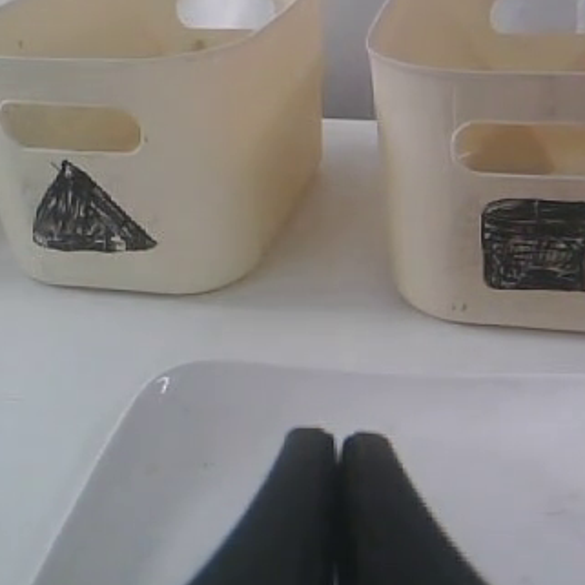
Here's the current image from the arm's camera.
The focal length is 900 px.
**Where is the white plate seen at (523, 452) left-right relative to the gripper fingers, and how far?**
Right: 8.1 cm.

**how far is the white plate seen at (523, 452) in front of gripper along the direction its pointing**
Approx. 22.3 cm.

